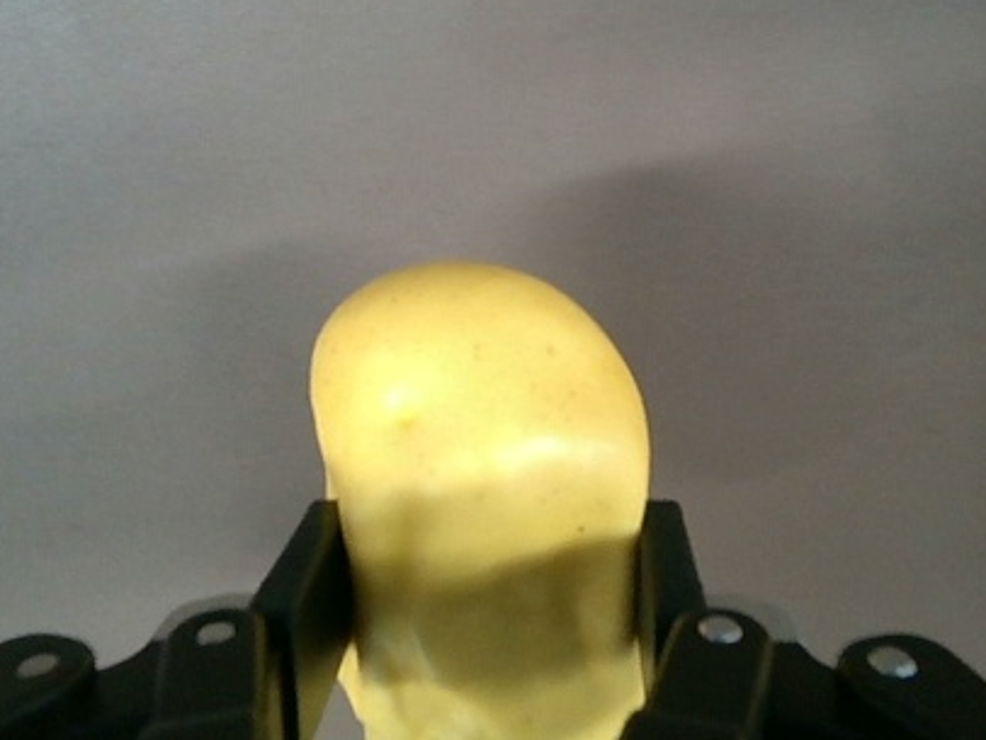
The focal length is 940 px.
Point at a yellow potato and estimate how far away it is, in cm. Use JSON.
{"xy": [479, 408], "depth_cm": 14.8}
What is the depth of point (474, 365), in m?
0.152
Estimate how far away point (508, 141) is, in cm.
24.1
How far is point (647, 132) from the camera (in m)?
0.241
